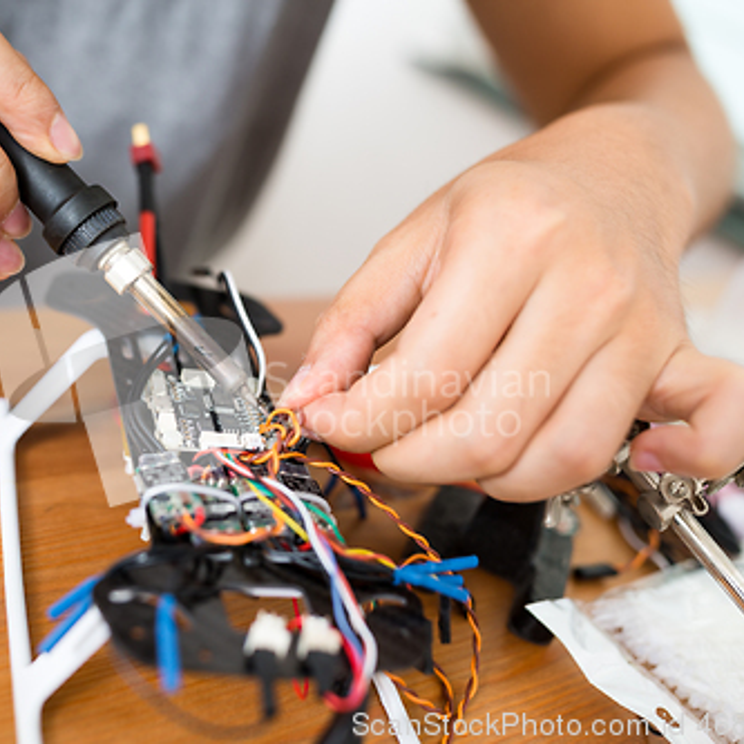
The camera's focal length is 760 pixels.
Looking at the picture, what's the actual width of the bundle of colored wires at x=287, y=452? ~0.5 inches
